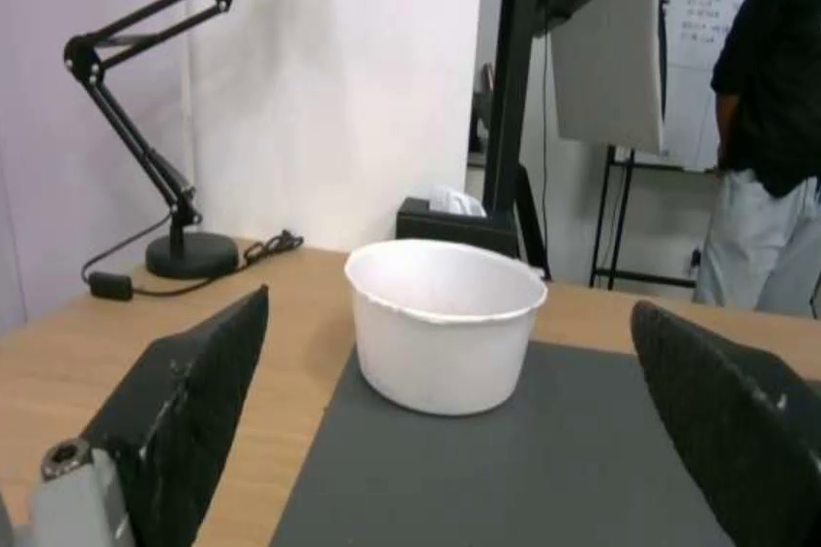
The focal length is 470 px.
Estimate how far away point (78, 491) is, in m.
0.07
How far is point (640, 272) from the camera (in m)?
2.90
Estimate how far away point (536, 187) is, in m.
2.92
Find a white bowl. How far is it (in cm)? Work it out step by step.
Pixel: (423, 345)
Edge pixels: (354, 304), (525, 349)
Apparent span = √((525 − 354)² + (349 − 304)²) = 177 px
True span ≈ 18.0 cm
Depth = focal length × true span ÷ apparent span = 470 × 18.0 ÷ 177 = 47.8 cm
